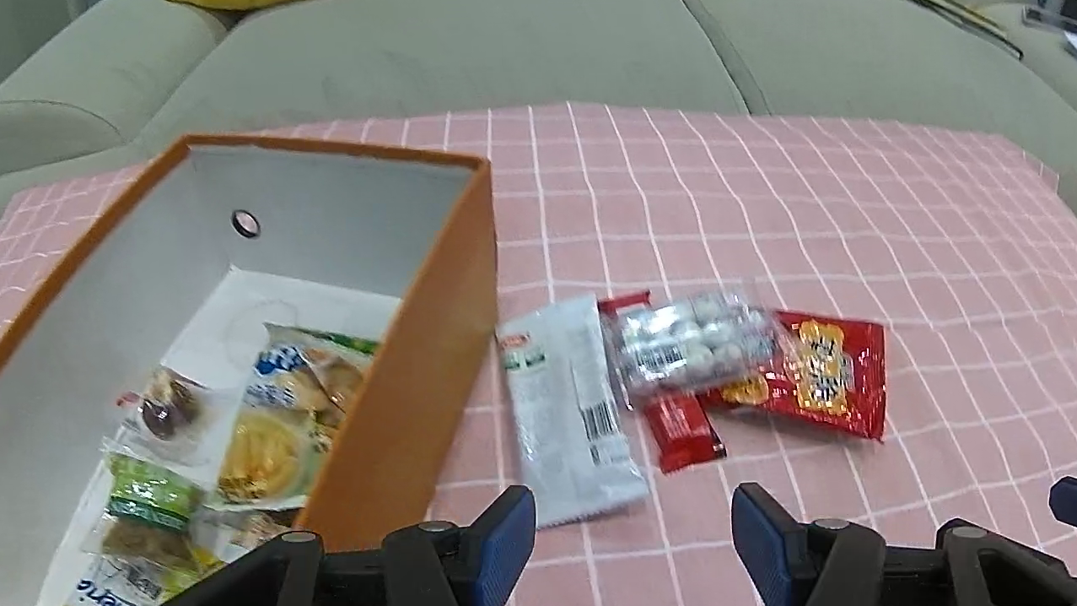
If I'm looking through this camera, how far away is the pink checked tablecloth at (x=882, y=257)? roughly 46.7 cm
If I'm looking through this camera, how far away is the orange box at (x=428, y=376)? roughly 26.4 cm
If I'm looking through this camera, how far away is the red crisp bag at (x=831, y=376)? roughly 34.9 cm
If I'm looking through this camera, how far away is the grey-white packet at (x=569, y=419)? roughly 31.7 cm
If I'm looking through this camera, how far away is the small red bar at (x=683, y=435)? roughly 32.7 cm
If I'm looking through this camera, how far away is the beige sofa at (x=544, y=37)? roughly 67.2 cm
